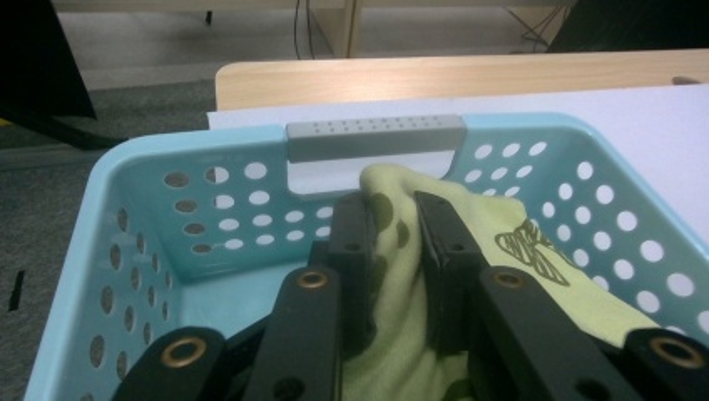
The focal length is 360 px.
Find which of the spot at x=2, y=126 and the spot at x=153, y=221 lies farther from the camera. spot at x=2, y=126
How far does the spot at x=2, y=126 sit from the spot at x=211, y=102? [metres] 0.591
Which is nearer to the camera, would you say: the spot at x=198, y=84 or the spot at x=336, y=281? spot at x=336, y=281
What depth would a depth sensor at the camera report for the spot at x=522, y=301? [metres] 0.065
